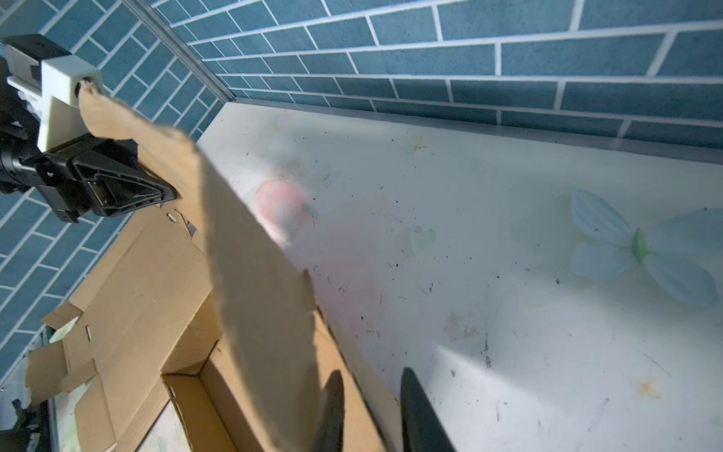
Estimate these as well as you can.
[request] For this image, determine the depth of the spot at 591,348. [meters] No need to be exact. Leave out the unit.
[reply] 0.20
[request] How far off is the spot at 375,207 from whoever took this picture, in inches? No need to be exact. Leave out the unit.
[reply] 14
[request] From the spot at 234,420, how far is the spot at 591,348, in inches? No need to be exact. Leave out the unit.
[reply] 15
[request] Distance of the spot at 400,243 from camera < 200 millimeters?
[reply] nope
